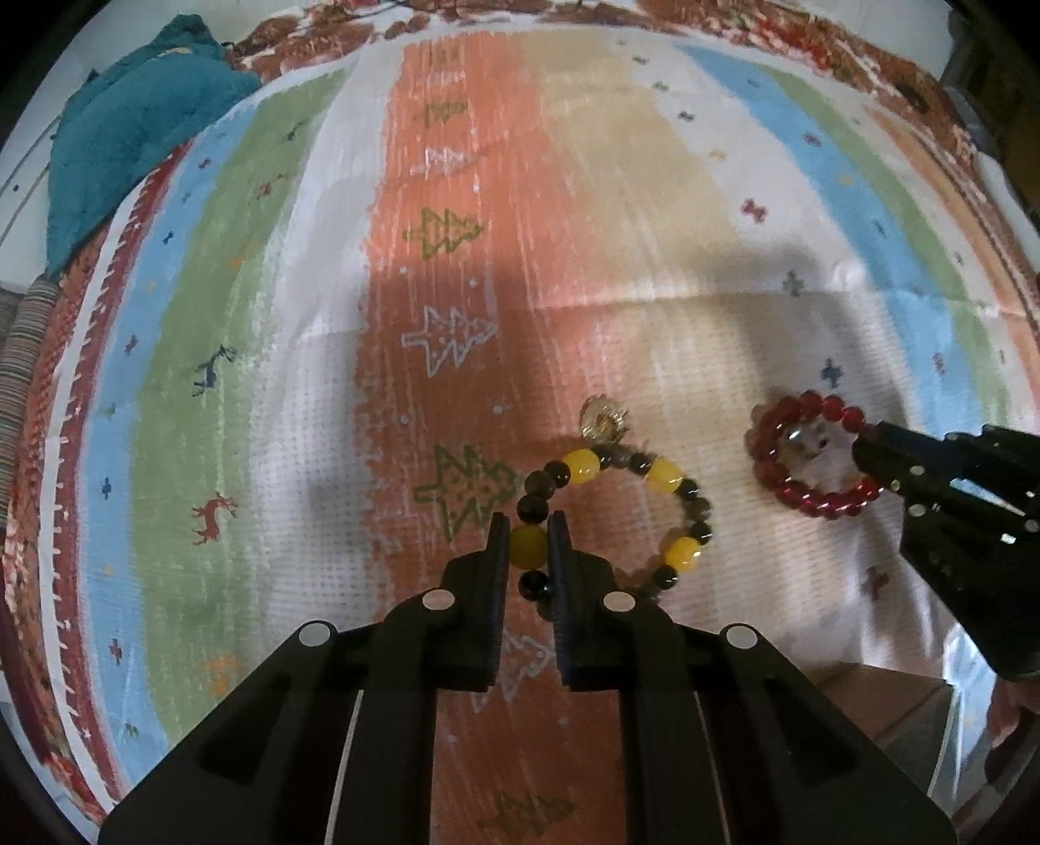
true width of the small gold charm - 20 millimeters
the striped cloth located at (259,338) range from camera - 174 millimeters
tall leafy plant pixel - not in this picture
